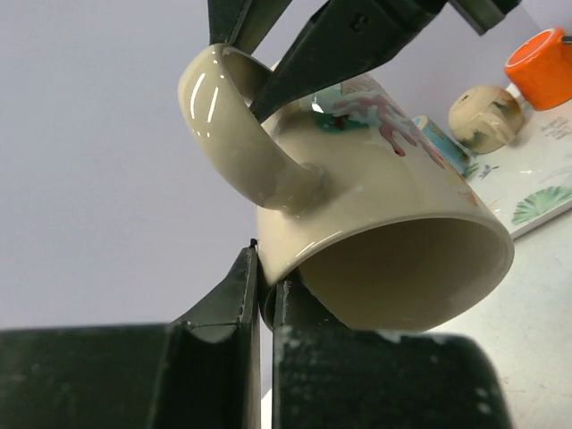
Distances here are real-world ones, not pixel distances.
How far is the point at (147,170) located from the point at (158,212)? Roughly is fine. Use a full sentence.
Going straight from the point at (147,170) to the point at (158,212) covers 0.07 metres.
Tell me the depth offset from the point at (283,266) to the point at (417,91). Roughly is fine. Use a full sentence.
The point at (417,91) is farther from the camera than the point at (283,266) by 0.56 metres.
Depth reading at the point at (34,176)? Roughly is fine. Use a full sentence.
The point at (34,176) has a depth from the camera of 0.55 metres.
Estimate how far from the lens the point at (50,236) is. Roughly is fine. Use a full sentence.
The distance between the lens and the point at (50,236) is 0.57 metres.
